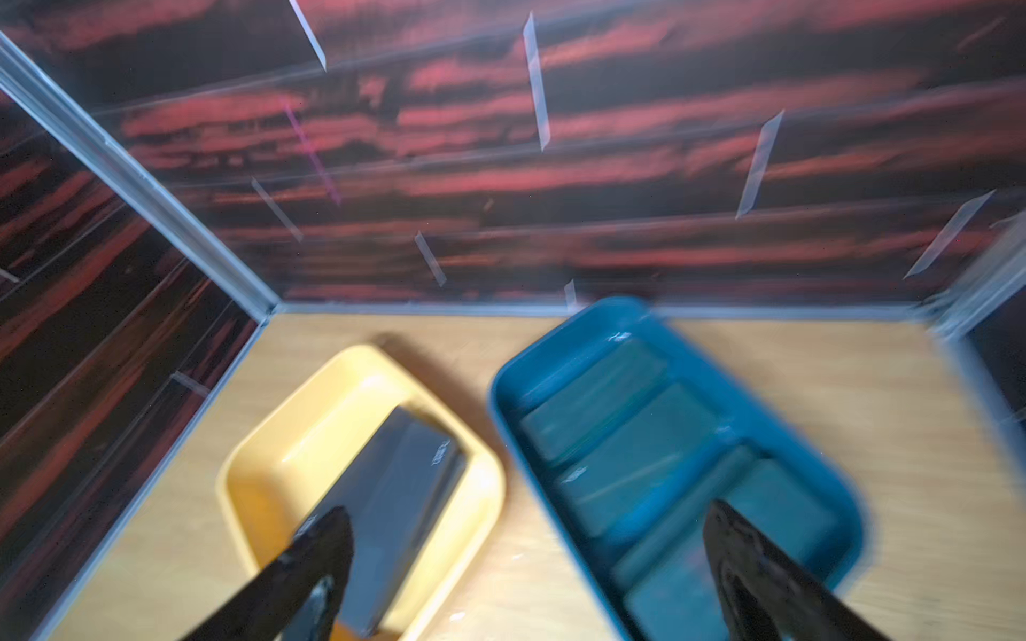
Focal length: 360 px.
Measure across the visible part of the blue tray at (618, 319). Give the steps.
True size ≈ 25.1 cm
Edges: (562, 536), (770, 412)
Apparent size = √((770 - 562)² + (536 - 412)²) = 242 px
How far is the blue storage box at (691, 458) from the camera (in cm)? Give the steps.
True size ≈ 25.0 cm
Edges: (562, 536), (770, 412)
Apparent size = √((770 - 562)² + (536 - 412)²) = 242 px
Depth = focal length · true size / apparent size = 360 · 25.0 / 242 = 37.2 cm
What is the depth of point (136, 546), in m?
0.517
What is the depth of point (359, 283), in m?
0.680
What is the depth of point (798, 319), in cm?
51.2
